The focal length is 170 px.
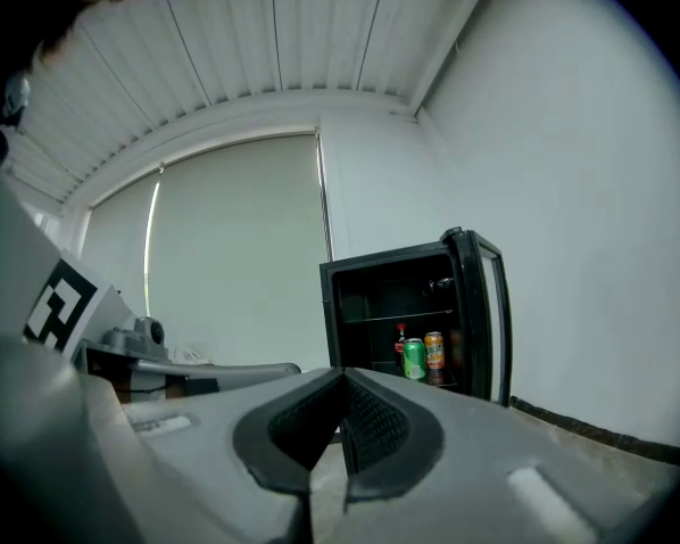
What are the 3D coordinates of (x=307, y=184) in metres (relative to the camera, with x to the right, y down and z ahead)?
(-0.264, -0.709, 1.312)

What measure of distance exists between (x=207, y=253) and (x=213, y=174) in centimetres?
74.6

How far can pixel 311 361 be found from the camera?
3.544 feet

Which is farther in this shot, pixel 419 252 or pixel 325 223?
pixel 325 223

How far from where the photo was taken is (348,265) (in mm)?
454

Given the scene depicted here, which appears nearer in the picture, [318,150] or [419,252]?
[419,252]

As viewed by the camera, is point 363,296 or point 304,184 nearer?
point 363,296

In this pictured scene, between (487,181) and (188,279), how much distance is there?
2265 mm

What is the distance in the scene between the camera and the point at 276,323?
1.11 metres

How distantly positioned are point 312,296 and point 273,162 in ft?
3.93

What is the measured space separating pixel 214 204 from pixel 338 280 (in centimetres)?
138.4

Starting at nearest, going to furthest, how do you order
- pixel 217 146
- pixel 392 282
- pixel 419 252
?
pixel 419 252 < pixel 392 282 < pixel 217 146

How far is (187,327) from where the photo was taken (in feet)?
3.40

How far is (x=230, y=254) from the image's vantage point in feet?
3.80

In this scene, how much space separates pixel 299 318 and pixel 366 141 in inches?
58.20

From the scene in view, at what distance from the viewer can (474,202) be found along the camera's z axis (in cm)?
98.9

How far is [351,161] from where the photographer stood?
1165 mm

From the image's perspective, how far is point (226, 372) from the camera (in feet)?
0.23

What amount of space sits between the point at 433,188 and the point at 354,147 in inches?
27.72

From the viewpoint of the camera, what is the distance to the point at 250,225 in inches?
47.43

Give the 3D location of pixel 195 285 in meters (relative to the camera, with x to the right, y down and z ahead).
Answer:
(-1.113, 0.089, 1.095)

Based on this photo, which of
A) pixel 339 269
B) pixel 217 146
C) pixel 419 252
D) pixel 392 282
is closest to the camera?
pixel 419 252

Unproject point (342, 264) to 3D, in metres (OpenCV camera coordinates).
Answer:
(0.008, -0.020, 0.460)
